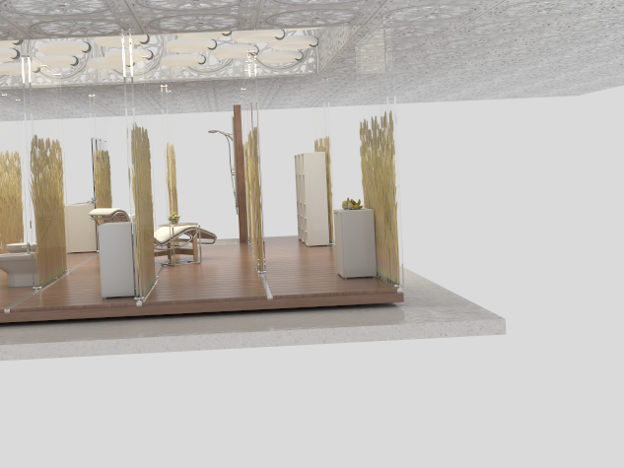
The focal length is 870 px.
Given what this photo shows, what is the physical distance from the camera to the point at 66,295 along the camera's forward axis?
9020mm

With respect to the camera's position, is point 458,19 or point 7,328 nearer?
point 7,328

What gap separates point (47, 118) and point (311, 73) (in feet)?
18.5

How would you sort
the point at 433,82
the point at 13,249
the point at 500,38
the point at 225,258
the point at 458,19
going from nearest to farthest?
the point at 458,19, the point at 13,249, the point at 500,38, the point at 225,258, the point at 433,82

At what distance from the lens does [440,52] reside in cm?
1259

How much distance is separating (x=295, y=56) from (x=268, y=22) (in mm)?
4582

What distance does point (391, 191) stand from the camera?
27.7ft

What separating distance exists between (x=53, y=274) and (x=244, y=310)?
2886mm

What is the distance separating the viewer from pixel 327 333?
7491mm

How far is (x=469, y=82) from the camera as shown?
1736 centimetres

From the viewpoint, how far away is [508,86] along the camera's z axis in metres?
18.7

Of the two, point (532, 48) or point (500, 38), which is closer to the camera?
point (500, 38)

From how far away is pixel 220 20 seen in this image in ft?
29.4

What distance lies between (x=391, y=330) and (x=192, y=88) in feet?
30.4

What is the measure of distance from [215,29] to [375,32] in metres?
1.86

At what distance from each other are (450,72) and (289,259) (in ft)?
17.9

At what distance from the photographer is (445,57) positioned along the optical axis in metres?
13.2

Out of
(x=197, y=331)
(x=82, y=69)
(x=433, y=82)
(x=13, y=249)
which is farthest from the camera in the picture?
(x=433, y=82)

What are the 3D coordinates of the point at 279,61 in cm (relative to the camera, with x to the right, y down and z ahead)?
(-53, -284, 1429)

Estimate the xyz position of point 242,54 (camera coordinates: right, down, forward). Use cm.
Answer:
(-107, -278, 1337)

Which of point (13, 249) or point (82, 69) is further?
point (82, 69)

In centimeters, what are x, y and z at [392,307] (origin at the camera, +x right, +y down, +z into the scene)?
(76, 70, 845)

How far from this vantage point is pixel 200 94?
663 inches
